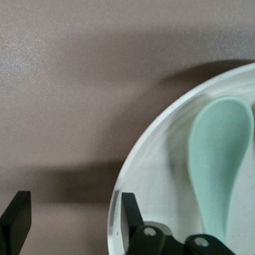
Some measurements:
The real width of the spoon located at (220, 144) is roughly 3.2cm.
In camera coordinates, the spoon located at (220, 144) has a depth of 16.3cm.
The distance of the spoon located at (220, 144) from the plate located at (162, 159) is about 3.5cm.
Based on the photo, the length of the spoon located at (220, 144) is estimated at 7.6cm.
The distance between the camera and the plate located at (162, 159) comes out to 17.5cm.
